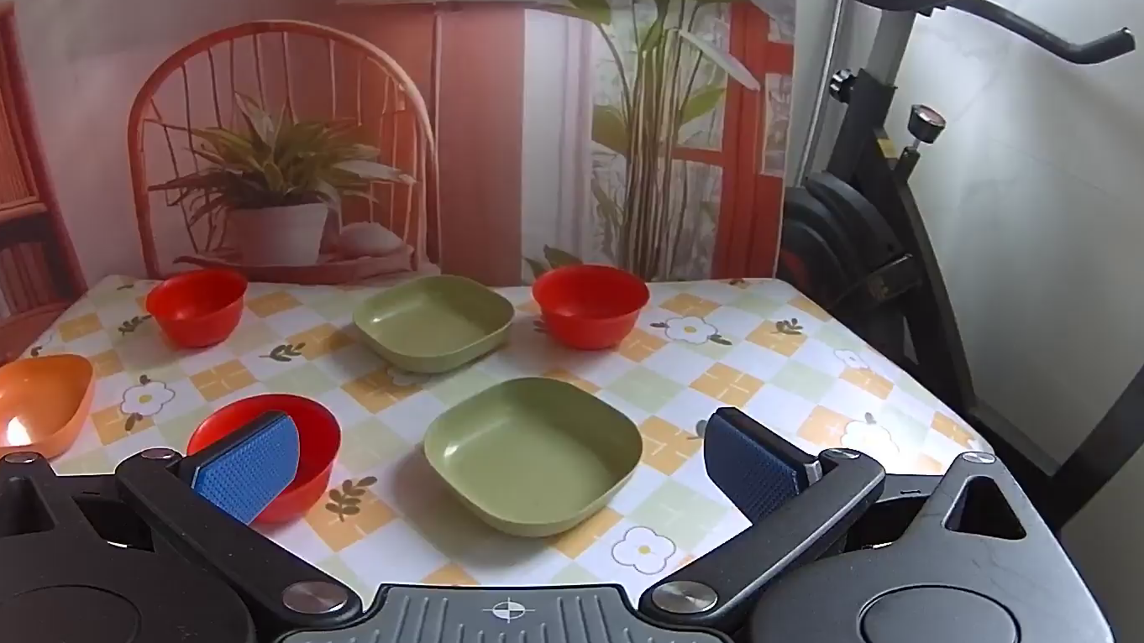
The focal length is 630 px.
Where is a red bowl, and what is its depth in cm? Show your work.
Position in the image: (593, 291)
Opposite edges: (539, 307), (644, 307)
Size in the image = 644 - 539 = 105 px
True size ≈ 10.7 cm
Distance from the camera = focal length * true size / size in the image = 630 * 10.7 / 105 = 64.2 cm
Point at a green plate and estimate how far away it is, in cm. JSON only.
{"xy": [537, 455], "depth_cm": 47.1}
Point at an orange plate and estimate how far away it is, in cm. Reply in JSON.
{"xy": [33, 405], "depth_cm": 49.6}
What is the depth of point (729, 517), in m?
0.41
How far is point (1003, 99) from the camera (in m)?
0.77
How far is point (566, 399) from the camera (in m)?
0.50
